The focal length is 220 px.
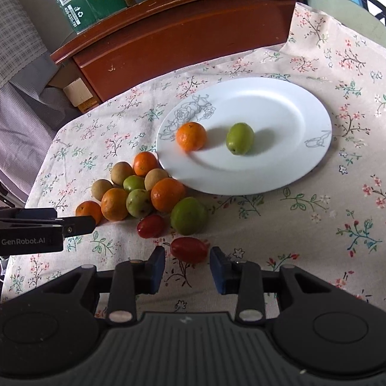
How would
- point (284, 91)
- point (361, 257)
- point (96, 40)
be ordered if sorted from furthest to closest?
point (96, 40) → point (284, 91) → point (361, 257)

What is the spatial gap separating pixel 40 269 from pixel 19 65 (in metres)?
0.563

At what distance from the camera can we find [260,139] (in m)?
0.229

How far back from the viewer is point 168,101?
1.124 ft

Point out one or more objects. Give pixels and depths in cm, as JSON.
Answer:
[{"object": "white plate", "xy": [277, 166], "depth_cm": 19.5}, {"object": "red cherry tomato", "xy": [189, 249], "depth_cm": 16.9}]

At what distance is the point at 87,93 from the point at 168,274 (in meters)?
0.552

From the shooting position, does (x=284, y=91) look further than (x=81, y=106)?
No

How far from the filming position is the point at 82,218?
0.649 feet

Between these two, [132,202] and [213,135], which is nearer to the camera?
[132,202]

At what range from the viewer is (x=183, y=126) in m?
0.237

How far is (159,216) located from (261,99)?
20.2 cm

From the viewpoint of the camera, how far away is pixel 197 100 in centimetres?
29.6

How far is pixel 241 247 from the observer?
173 millimetres

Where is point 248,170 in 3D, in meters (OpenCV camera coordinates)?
(0.054, -0.022, 0.208)

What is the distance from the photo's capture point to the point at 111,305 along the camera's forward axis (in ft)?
0.196

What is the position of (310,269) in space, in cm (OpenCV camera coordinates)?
(9.0, 5.7, 14.3)

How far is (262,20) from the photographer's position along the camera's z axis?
0.289 m
